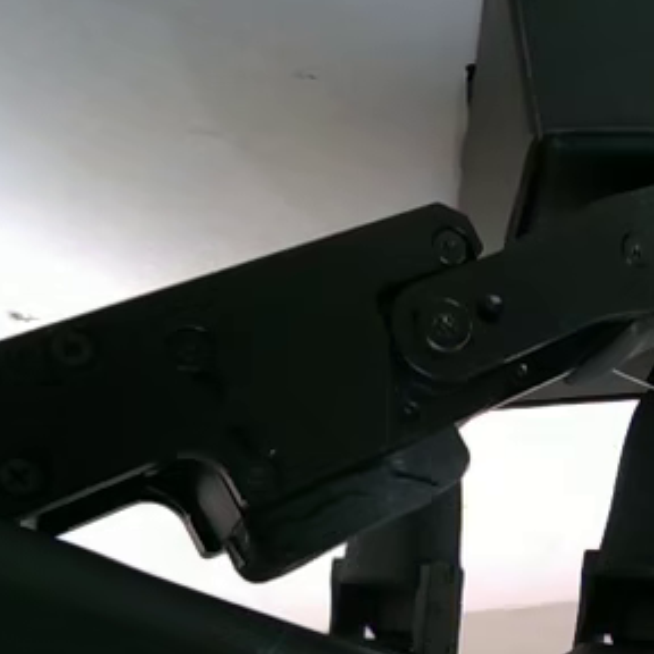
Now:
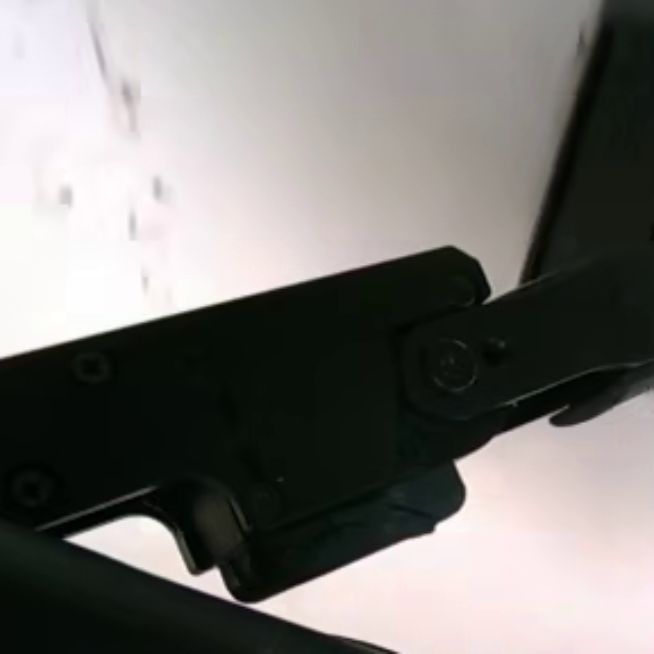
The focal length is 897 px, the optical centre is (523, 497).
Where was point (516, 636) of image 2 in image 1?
[508, 542]
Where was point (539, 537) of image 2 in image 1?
[516, 471]
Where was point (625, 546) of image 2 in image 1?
[603, 455]
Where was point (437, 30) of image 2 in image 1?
[301, 97]
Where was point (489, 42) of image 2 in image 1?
[367, 93]
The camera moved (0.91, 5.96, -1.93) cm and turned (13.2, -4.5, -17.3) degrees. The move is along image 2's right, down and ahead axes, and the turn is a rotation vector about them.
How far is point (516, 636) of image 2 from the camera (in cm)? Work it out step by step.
Same point in image 1: (508, 542)
Lens distortion: small
Corrected for the turn = (508, 542) rotated by (-13.2, 4.5, 17.3) degrees = (533, 756)
Shift in y = 756 - 636 = 120 px
Pixels from centre = 756 - 497 = 259 px
Depth = (focal length * move down - pixels from centre * move ahead) / shift = (897 * 5.96 - 259 * (-1.93)) / 120 = (5346.12 - (-499.87)) / 120 = 5845.99 / 120 = 48.7 cm
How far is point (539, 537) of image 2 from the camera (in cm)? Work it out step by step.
Same point in image 1: (516, 471)
Lens distortion: small
Corrected for the turn = (516, 471) rotated by (-13.2, 4.5, 17.3) degrees = (563, 687)
Shift in y = 687 - 537 = 150 px
Pixels from centre = 687 - 497 = 190 px
Depth = (focal length * move down - pixels from centre * move ahead) / shift = (897 * 5.96 - 190 * (-1.93)) / 150 = (5346.12 - (-366.7)) / 150 = 5712.82 / 150 = 38.1 cm
